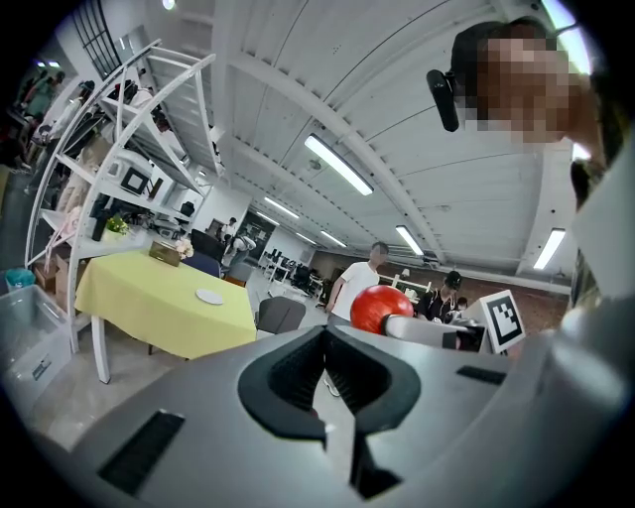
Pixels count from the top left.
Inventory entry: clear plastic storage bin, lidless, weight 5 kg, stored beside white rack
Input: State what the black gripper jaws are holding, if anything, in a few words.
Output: Nothing, the jaws are empty
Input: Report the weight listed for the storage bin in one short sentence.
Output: The storage bin's listed weight is 5 kg.
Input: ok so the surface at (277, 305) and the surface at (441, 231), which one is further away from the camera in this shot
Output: surface at (441, 231)
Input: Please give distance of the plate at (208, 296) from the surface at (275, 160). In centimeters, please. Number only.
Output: 324
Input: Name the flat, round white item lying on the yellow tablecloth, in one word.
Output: Plate
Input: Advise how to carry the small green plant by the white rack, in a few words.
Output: Keep it upright, avoid crushing leaves
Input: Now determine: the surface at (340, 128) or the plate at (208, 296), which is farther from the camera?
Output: surface at (340, 128)
